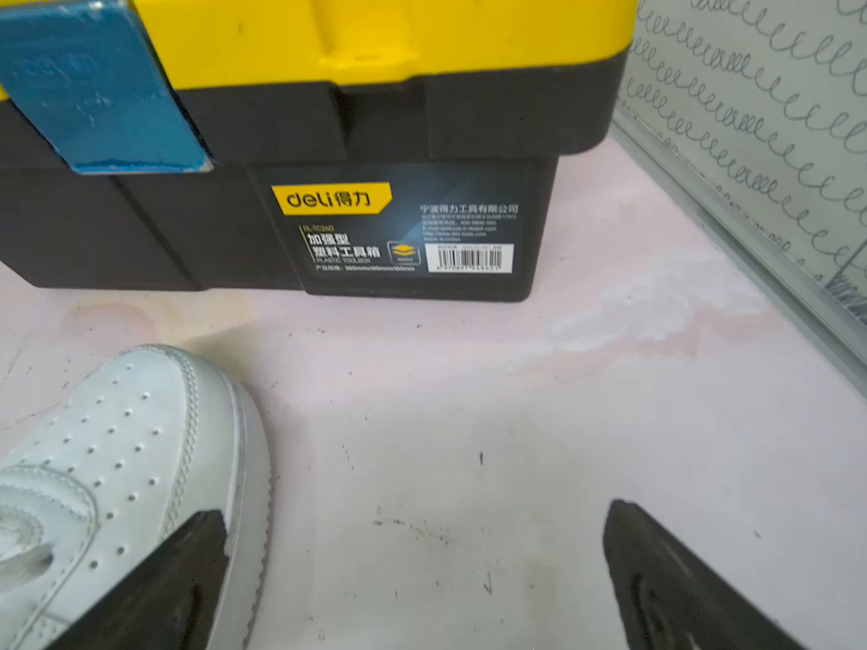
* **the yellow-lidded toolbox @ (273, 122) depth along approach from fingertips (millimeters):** 93
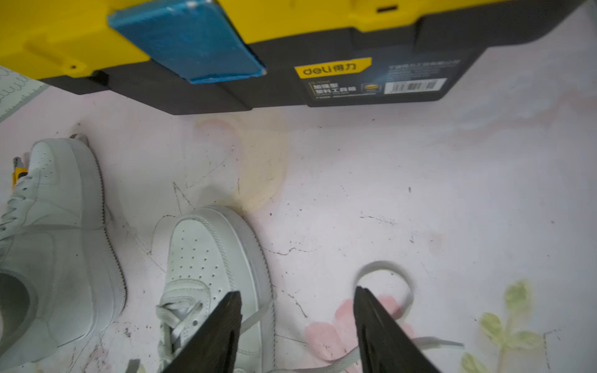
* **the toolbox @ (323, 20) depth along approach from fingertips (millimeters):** 51
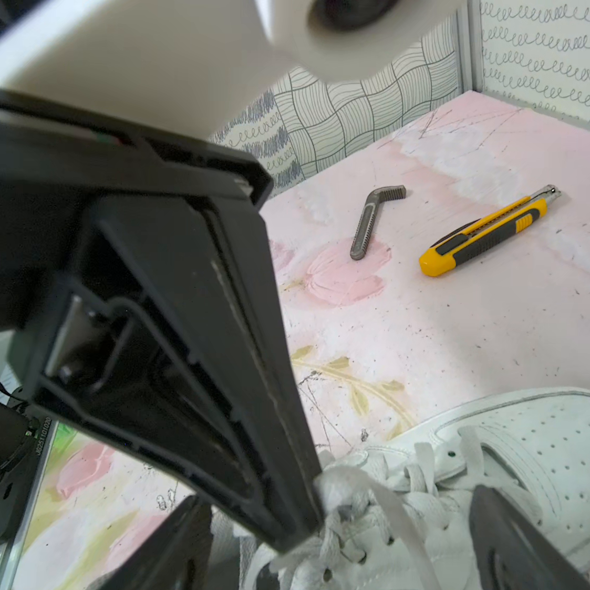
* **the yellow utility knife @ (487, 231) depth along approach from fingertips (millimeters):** 279
